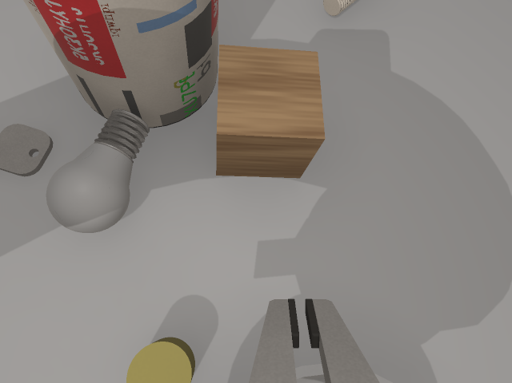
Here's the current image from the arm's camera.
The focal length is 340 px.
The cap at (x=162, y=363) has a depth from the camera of 0.110 metres.
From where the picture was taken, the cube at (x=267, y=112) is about 0.125 metres away.
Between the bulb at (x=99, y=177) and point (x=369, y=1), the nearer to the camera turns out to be the bulb at (x=99, y=177).
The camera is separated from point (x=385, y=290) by 0.147 metres.
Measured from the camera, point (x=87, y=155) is 0.127 metres away.
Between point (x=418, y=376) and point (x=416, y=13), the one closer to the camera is point (x=418, y=376).
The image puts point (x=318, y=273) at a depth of 0.146 metres.
